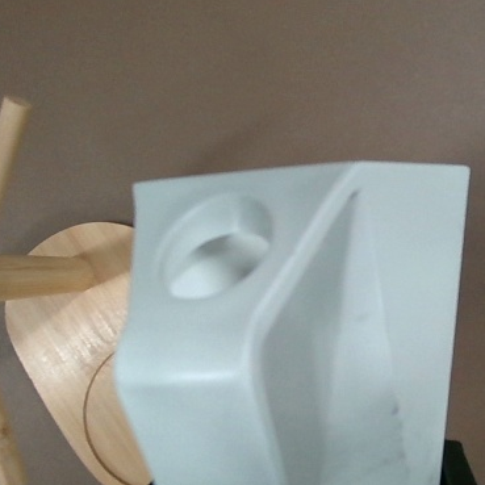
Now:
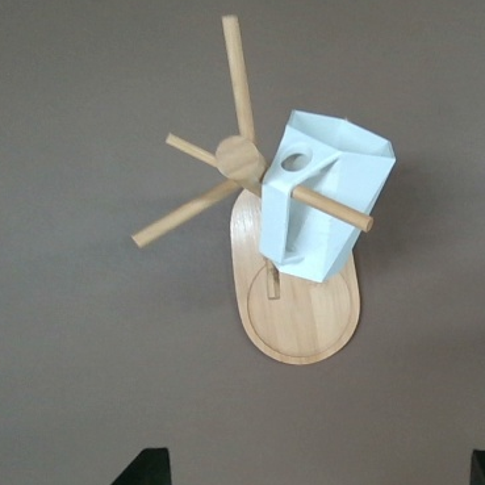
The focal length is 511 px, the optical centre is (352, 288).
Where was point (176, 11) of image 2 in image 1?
out of view
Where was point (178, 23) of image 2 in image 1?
out of view
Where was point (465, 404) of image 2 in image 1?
[466, 443]
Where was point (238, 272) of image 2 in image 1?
[57, 408]
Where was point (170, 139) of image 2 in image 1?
out of view
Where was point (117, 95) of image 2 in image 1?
out of view
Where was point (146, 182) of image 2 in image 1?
out of view
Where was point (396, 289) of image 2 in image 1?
hidden
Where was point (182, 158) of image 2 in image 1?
out of view
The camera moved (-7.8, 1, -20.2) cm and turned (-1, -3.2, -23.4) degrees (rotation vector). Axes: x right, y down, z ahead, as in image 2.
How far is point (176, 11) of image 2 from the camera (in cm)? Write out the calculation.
Same point in image 1: out of view, so can't triangulate
Depth ≈ 55.7 cm
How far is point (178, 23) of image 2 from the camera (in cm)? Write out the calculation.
Same point in image 1: out of view, so can't triangulate
Depth ≈ 55.8 cm
